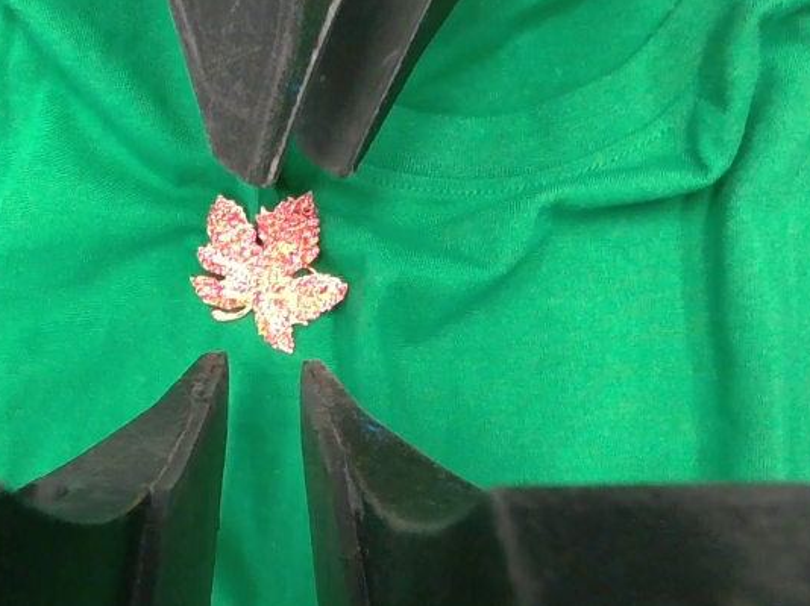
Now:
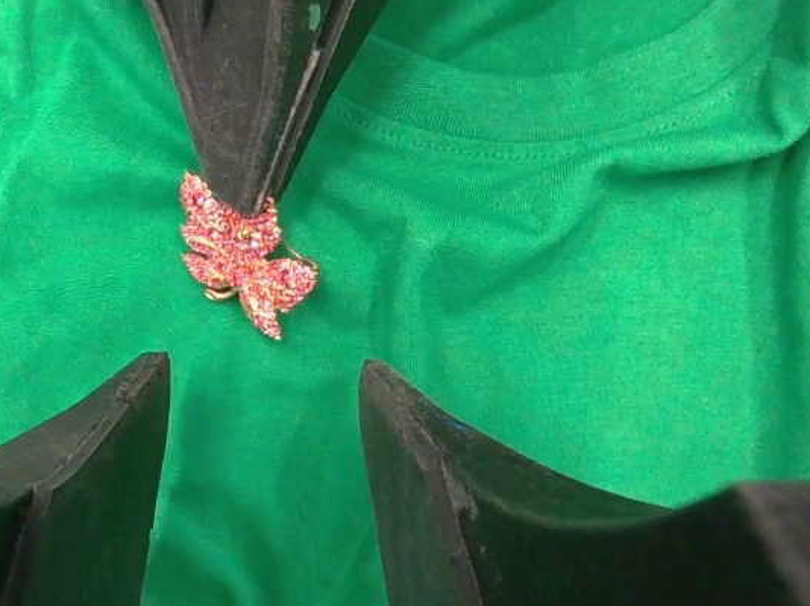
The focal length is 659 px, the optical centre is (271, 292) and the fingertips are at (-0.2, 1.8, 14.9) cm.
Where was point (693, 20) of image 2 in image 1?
[627, 63]
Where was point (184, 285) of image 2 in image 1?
[162, 321]
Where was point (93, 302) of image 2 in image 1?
[72, 341]
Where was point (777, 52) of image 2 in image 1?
[701, 94]
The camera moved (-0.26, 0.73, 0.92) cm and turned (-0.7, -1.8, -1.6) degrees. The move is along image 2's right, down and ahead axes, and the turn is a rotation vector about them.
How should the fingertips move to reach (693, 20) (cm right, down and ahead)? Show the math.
Match in image 1: (627, 63)
Lens distortion: small
With the camera's turn undone = (627, 63) rotated by (0.7, 1.8, 1.6) degrees = (662, 60)
Parallax in y = 60 - 20 = 40 px
Pixels from centre = 60 - 292 = -232 px
Depth = (focal length × move down - pixels from centre × move ahead) / parallax = (659 × 0.73 - (-232) × 0.92) / 40 = (481.07 - (-213.44)) / 40 = 694.51 / 40 = 17.4 cm
Right of the camera ≈ 11.3 cm
Down from the camera ≈ -7.3 cm
Offset = (right, down, depth) - fingertips = (11.3, -7.3, 17.4) - (-0.2, 1.8, 14.9) = (11.5, -9.1, 2.5) cm
Between the fingers? no
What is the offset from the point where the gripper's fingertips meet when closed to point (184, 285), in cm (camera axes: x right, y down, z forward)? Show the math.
Match in image 1: (162, 321)
Lens distortion: small
With the camera's turn undone = (162, 321) rotated by (0.7, 1.8, 1.6) degrees = (183, 310)
Parallax in y = 310 - 285 = 25 px
Pixels from centre = 310 - 292 = 18 px
Depth = (focal length × move down - pixels from centre × move ahead) / parallax = (659 × 0.73 - 18 × 0.92) / 25 = (481.07 - 16.56) / 25 = 464.51 / 25 = 18.6 cm
Right of the camera = (x - centre x) × depth / focal length = (184 - 271) × 18.6 / 659 = -2.5 cm
Down from the camera = (y - centre y) × depth / focal length = (285 - 292) × 18.6 / 659 = -0.2 cm
Offset = (right, down, depth) - fingertips = (-2.5, -0.2, 18.6) - (-0.2, 1.8, 14.9) = (-2.3, -2.0, 3.7) cm
Between the fingers? no
